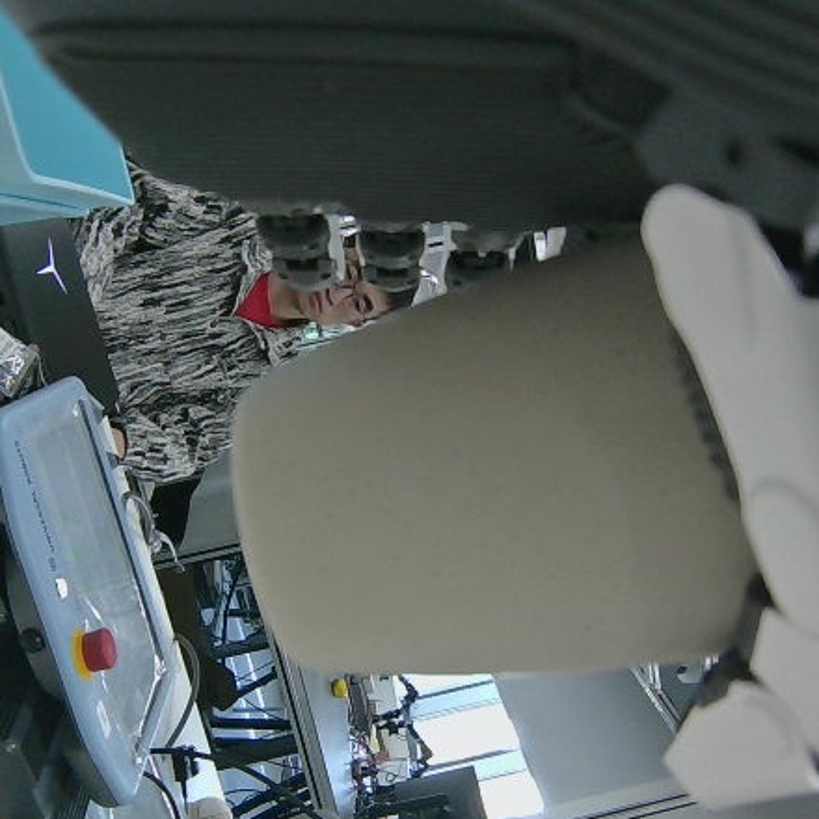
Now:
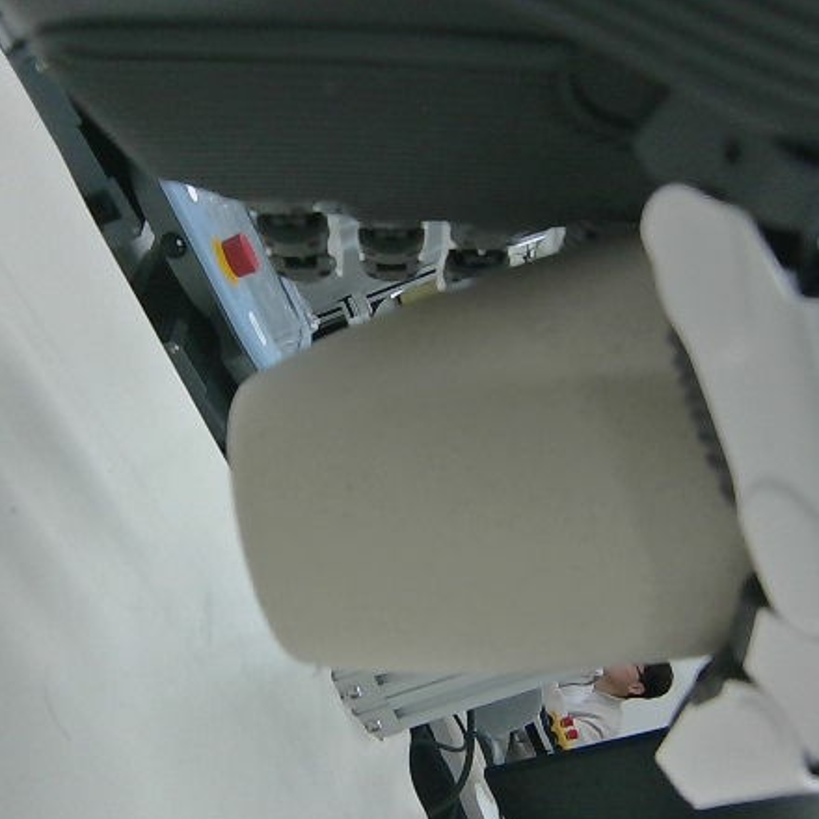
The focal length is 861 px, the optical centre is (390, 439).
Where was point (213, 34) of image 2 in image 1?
on the gripper
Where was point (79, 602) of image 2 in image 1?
out of view
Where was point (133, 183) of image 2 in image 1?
[6, 576]
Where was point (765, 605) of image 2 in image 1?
on the gripper
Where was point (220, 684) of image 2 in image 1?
out of view
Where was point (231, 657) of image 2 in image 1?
out of view
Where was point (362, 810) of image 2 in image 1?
out of view
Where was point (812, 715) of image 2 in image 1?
on the gripper
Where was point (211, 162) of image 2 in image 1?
on the gripper
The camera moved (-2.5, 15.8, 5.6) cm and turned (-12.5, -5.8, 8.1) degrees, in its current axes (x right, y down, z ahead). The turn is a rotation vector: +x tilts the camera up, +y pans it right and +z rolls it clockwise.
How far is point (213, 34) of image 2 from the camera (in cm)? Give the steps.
Match in image 1: it moves with the camera, so can't triangulate
Depth: about 7.2 cm
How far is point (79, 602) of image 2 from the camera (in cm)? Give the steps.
Match in image 1: out of view, so can't triangulate
Depth: about 30.2 cm
